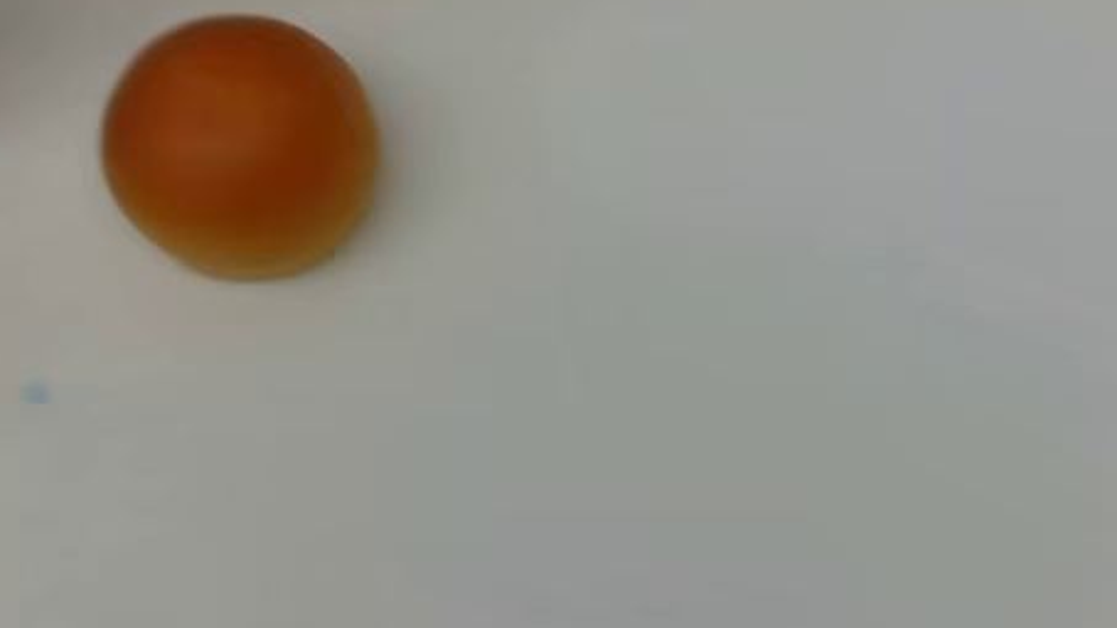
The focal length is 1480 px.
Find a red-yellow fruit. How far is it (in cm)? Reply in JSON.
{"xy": [239, 141], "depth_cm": 34.6}
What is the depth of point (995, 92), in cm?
41.6
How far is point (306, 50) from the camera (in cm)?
36.4
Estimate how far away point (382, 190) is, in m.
0.394
